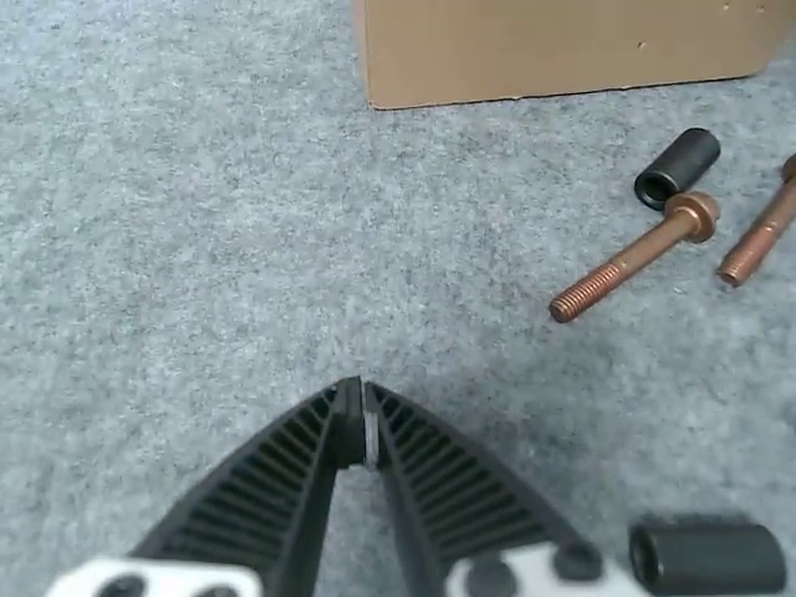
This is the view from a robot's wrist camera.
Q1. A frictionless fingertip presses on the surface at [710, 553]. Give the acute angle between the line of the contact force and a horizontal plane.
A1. 89 degrees

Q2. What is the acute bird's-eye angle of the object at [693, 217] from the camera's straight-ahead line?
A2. 59 degrees

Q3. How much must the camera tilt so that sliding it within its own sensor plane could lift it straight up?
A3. 59 degrees

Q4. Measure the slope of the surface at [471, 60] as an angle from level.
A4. 89 degrees

